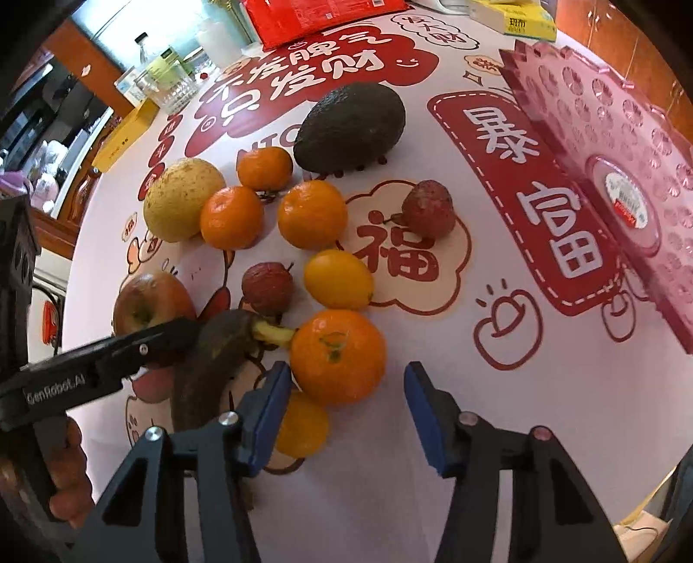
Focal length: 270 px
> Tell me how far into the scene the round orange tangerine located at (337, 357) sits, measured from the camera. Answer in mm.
104 millimeters.
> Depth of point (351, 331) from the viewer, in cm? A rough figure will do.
11 centimeters.
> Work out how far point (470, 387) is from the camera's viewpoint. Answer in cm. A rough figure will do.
12 centimeters.
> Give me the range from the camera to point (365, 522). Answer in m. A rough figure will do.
0.11 meters.
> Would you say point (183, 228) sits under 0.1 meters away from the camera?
No.
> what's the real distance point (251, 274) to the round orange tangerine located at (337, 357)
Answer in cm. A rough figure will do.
7 centimeters.
